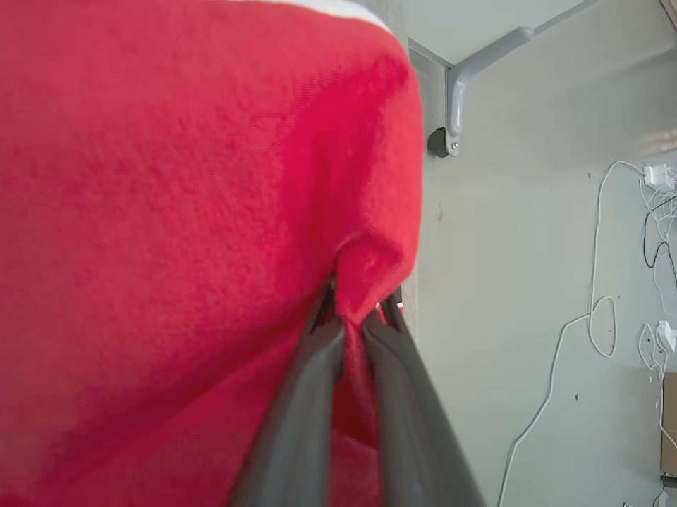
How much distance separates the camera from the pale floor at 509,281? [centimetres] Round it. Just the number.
94
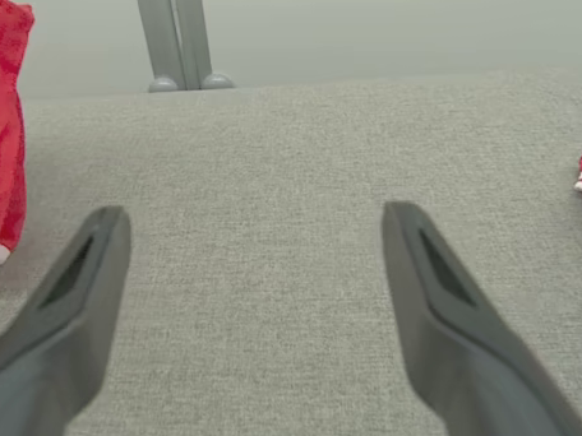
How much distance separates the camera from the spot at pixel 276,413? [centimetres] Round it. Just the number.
24
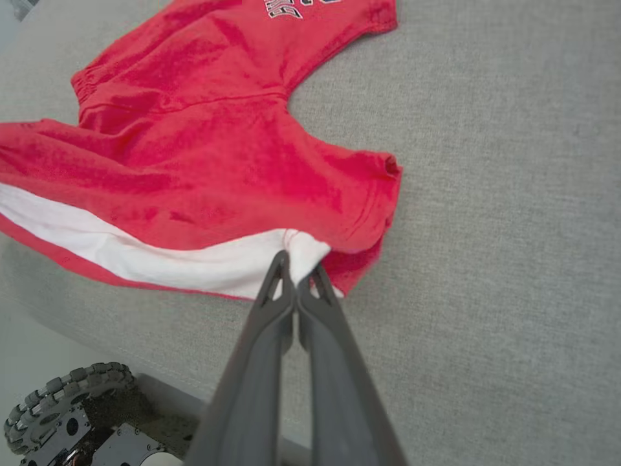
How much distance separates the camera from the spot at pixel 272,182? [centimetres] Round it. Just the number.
21
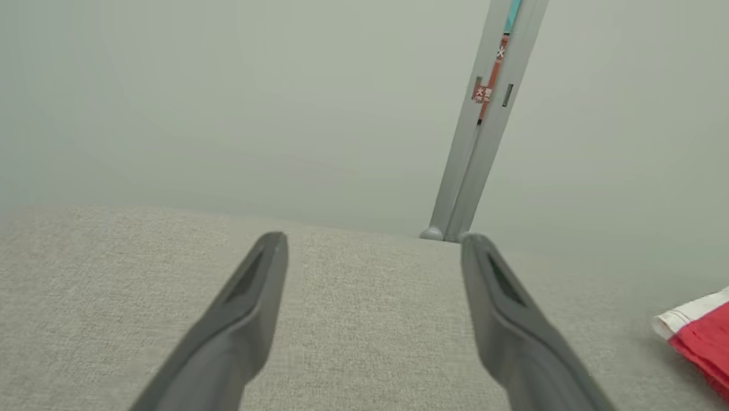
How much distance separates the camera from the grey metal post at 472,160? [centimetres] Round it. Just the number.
73
